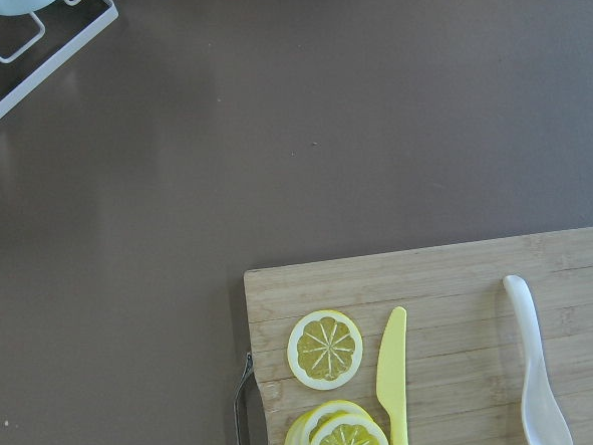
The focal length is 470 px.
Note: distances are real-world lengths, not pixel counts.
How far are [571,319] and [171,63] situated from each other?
15.76 inches

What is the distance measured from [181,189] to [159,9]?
0.542 ft

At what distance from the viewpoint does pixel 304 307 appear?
1.185 feet

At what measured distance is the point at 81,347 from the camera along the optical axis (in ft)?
1.17

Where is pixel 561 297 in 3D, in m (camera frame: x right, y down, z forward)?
(0.220, 0.062, 0.381)

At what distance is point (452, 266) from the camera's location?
0.38 m

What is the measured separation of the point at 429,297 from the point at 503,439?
0.12 meters

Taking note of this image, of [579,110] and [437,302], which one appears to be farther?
[579,110]

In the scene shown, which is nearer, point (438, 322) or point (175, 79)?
point (438, 322)

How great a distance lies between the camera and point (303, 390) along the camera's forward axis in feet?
1.14

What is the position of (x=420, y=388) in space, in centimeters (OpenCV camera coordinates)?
(9.6, 12.8, 35.6)

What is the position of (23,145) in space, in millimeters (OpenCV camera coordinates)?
(-221, -63, 384)

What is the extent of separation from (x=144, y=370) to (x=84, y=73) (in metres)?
0.25

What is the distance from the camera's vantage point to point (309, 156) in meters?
0.40

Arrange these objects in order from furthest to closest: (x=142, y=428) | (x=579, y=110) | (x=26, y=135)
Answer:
(x=579, y=110), (x=26, y=135), (x=142, y=428)

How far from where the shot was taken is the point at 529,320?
35.7 centimetres

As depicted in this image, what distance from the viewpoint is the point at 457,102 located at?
425 millimetres

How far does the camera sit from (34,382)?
34.9 centimetres

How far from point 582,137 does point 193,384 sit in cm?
40.7

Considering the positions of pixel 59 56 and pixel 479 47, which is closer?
pixel 59 56

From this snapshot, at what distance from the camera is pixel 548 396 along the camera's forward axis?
0.36 meters

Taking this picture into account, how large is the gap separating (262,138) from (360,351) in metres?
0.19

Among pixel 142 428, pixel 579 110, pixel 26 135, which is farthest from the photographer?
pixel 579 110
